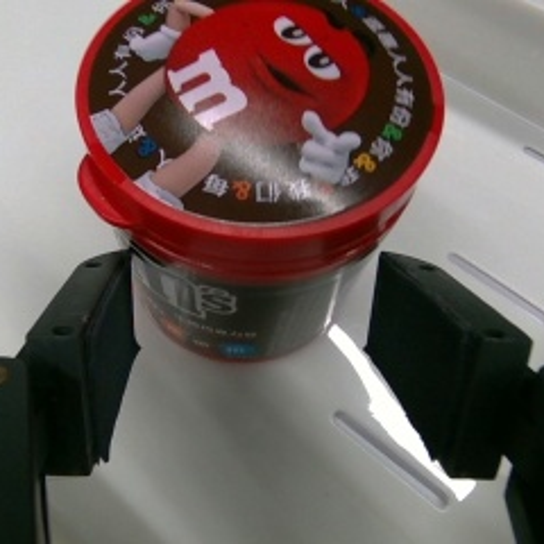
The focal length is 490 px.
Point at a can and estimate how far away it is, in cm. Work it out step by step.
Pixel: (261, 103)
Edges: (78, 180), (415, 180)
Apparent span = 415 - 78 = 337 px
Physical span ≈ 5.8 cm
Distance = focal length · physical span / apparent span = 490 · 5.8 / 337 = 8.4 cm
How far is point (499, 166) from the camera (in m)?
0.167
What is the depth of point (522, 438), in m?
0.070
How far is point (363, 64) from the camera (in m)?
0.096
